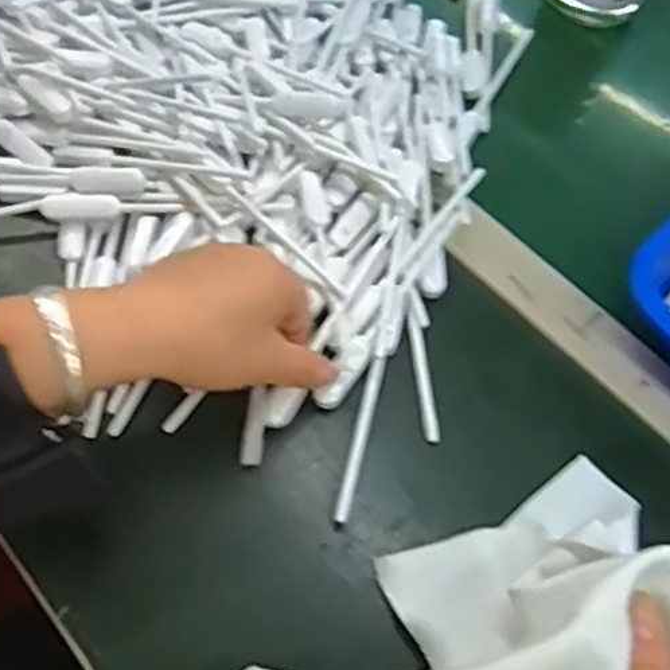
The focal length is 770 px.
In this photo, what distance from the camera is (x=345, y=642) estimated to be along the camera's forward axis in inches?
13.83

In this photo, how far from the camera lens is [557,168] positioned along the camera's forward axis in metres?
0.700

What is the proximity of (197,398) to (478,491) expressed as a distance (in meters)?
0.154

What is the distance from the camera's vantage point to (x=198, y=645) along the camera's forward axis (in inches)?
13.64

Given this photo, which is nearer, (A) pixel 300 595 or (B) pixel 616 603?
(B) pixel 616 603

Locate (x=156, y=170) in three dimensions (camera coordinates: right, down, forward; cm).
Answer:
(-10.7, -9.8, 46.0)

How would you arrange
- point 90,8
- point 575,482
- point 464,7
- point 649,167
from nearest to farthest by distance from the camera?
1. point 575,482
2. point 90,8
3. point 464,7
4. point 649,167

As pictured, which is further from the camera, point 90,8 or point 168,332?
point 90,8

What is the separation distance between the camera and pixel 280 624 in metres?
0.355

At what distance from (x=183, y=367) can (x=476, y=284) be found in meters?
0.195

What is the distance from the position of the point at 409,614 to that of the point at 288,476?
8.8cm

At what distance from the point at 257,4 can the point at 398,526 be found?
38.6 centimetres

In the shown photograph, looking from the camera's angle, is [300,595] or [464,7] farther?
[464,7]

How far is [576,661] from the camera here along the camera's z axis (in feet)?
0.901

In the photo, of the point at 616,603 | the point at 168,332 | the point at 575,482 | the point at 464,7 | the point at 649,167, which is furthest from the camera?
the point at 649,167

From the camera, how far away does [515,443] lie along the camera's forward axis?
41.4 cm

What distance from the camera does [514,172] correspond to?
28.01 inches

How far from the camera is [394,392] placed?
1.366ft

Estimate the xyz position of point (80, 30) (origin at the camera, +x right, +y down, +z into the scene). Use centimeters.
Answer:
(-17.2, -20.4, 51.5)

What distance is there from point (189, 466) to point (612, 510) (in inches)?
8.37

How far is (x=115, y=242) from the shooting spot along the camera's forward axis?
1.470ft

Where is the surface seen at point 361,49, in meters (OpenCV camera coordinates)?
(0.017, -0.196, 0.536)

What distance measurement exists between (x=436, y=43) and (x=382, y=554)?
37.1 centimetres
